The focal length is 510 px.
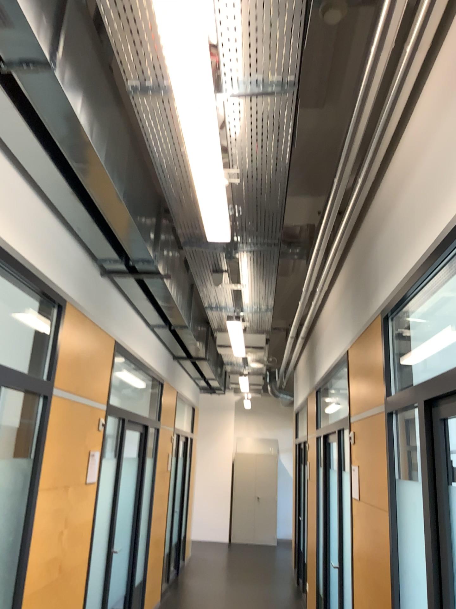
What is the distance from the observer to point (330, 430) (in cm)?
448

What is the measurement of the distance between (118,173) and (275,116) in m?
0.85

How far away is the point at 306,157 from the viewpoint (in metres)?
3.57

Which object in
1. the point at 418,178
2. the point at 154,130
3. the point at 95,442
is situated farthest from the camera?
the point at 95,442

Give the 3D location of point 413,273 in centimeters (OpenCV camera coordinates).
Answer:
(81, -11, 222)

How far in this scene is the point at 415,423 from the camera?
2.09m

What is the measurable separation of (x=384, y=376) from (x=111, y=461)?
2447 millimetres

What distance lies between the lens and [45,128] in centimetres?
200

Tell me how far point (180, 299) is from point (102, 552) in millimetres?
2078

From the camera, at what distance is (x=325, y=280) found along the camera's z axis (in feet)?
14.8

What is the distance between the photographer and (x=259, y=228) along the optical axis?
10.7 feet

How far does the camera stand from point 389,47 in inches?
82.9

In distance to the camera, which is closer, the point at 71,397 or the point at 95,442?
the point at 71,397

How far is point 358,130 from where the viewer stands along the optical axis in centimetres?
247

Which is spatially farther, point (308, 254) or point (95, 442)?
point (308, 254)

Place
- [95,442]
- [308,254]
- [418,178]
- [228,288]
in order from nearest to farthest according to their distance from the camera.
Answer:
[418,178] < [95,442] < [308,254] < [228,288]

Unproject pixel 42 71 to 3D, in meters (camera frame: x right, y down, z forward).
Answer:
(-0.61, -0.75, 1.69)

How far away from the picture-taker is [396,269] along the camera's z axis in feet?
8.16

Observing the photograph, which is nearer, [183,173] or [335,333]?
[183,173]

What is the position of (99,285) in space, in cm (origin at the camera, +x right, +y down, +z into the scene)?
(-90, -9, 359)

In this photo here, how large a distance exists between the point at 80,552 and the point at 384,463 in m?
2.06

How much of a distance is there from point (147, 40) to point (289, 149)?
1.09m

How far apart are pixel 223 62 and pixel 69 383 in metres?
2.05
